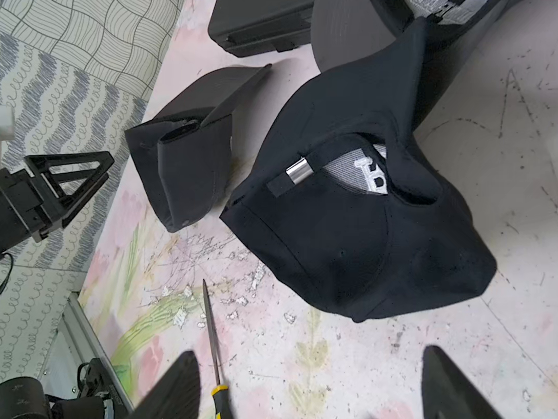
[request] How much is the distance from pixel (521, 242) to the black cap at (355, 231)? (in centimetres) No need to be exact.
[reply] about 12 centimetres
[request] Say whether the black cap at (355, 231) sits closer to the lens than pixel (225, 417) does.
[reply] yep
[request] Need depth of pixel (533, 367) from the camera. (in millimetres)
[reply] about 201 millimetres
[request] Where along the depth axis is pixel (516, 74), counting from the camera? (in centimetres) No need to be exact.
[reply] about 23 centimetres
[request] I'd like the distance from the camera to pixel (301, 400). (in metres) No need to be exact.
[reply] about 0.31 metres
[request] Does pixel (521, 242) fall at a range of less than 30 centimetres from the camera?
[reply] yep
